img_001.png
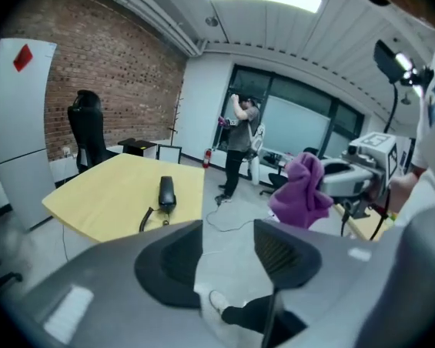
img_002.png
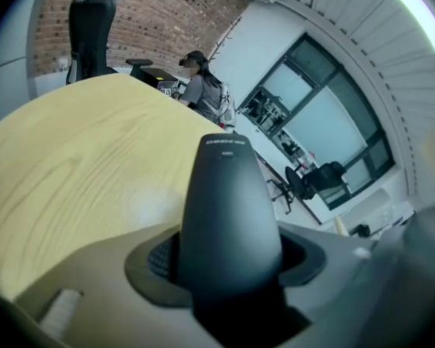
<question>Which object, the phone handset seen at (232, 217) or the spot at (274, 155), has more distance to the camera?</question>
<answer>The spot at (274, 155).</answer>
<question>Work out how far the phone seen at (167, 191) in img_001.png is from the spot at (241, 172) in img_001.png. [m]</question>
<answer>About 2.36 m.</answer>
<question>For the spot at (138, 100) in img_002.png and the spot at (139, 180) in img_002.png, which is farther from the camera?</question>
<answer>The spot at (138, 100) in img_002.png.</answer>
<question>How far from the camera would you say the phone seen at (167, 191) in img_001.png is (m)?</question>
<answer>About 0.36 m.</answer>
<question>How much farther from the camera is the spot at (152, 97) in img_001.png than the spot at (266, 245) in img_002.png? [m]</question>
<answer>1.71 m.</answer>
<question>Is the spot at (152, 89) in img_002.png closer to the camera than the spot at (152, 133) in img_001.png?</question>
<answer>Yep.</answer>
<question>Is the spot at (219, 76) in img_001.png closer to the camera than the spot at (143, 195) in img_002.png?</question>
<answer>Nope.</answer>
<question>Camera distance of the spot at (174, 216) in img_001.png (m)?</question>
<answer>About 0.35 m.</answer>
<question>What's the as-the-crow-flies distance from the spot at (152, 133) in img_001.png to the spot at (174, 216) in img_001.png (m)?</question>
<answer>About 2.45 m.</answer>
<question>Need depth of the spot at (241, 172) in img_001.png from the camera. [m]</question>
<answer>About 2.61 m.</answer>
